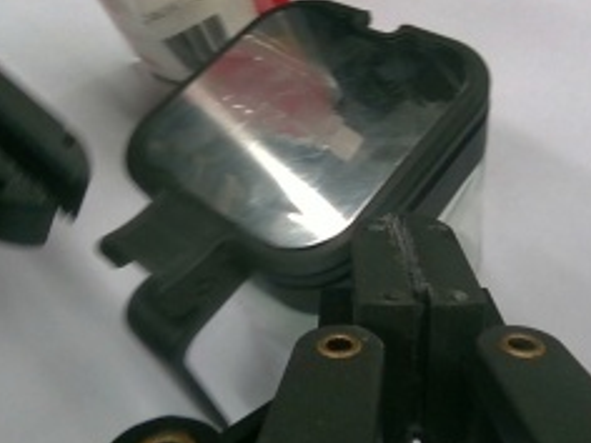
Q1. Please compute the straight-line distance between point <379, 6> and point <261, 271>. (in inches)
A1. about 8.3 in

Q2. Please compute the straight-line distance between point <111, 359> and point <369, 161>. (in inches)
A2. about 5.8 in

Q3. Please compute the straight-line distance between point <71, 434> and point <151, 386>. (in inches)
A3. about 1.2 in

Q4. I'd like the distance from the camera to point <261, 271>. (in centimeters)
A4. about 11.6 cm

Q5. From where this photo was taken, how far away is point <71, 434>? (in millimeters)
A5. about 193 mm

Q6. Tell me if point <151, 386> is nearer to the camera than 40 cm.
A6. yes

